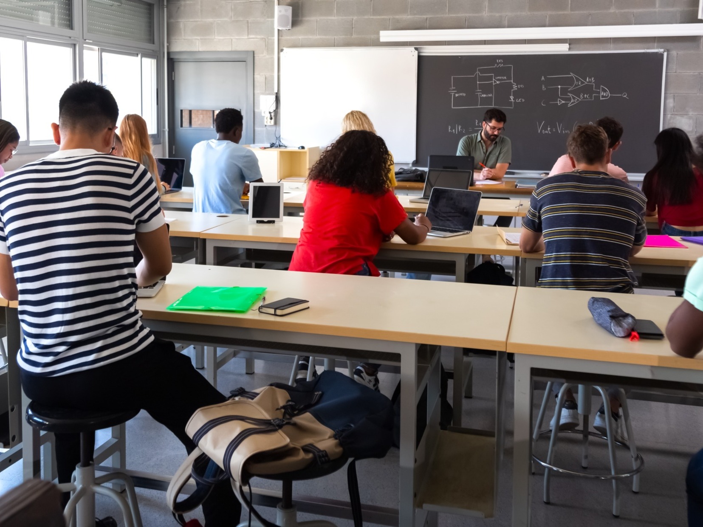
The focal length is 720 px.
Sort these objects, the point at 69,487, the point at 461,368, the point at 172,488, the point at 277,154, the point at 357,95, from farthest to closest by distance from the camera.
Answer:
the point at 357,95 → the point at 277,154 → the point at 461,368 → the point at 69,487 → the point at 172,488

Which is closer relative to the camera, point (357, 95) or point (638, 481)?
point (638, 481)

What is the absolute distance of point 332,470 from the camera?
58.1 inches

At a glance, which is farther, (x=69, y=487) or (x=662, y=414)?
(x=662, y=414)

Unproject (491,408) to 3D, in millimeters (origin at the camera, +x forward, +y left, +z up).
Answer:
(3267, -639, -661)

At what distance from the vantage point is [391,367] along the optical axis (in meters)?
3.45

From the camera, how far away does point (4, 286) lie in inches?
73.3

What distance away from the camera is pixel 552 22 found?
21.8 feet

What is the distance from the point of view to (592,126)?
270cm

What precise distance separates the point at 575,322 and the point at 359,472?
1.09 meters

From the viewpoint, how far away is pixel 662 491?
8.06ft

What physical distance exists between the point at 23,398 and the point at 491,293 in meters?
1.46

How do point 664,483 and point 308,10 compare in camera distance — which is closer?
point 664,483

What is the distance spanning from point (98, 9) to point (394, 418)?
647 centimetres

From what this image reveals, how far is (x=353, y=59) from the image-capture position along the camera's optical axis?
7125 mm

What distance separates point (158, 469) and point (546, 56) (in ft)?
18.1

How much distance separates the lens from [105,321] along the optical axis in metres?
1.70

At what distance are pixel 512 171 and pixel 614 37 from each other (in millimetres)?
1498

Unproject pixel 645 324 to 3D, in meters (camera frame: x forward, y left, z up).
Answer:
(1.80, -0.74, -0.15)

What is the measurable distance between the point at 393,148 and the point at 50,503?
7.02m

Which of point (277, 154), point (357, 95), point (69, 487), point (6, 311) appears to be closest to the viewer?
point (69, 487)

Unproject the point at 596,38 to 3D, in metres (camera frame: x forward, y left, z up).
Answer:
(6.56, -2.25, 2.07)

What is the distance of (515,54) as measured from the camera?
22.2ft
